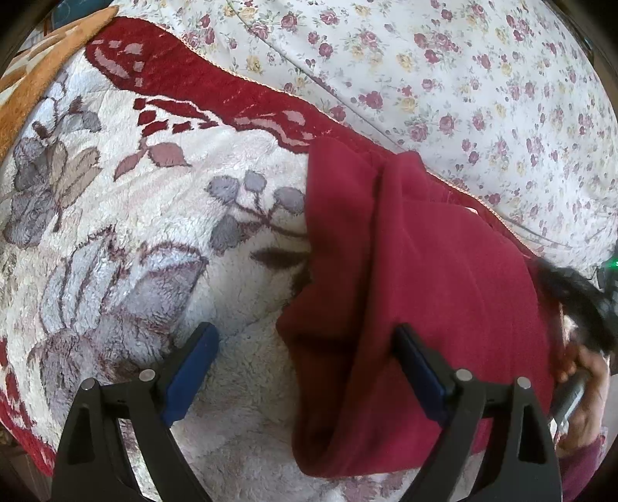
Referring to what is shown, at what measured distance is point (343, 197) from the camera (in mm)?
148

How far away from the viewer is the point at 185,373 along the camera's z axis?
0.240 ft

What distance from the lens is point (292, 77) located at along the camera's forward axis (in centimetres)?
25.1

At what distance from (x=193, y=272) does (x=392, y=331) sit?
0.346ft

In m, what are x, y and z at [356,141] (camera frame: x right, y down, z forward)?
(0.064, -0.147, 0.267)

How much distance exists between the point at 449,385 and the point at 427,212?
0.458ft

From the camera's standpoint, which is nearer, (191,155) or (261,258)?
(261,258)

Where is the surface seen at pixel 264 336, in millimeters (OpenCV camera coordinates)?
(-21, 40, 117)

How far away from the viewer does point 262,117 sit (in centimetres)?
20.8

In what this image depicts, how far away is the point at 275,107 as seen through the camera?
235mm

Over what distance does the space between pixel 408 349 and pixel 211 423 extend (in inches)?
3.91

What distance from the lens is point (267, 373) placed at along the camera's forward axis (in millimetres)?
108

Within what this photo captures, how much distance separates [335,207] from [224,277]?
0.078 metres

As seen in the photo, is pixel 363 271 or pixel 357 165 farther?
pixel 357 165

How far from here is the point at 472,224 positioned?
0.578ft

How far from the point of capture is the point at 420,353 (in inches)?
3.21

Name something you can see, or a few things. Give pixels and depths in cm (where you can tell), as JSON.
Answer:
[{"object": "plush floral blanket", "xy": [154, 239], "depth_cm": 11.1}, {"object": "orange patterned cloth", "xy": [42, 77]}, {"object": "dark red garment", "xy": [444, 293], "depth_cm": 12.3}]

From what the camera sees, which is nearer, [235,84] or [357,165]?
[357,165]
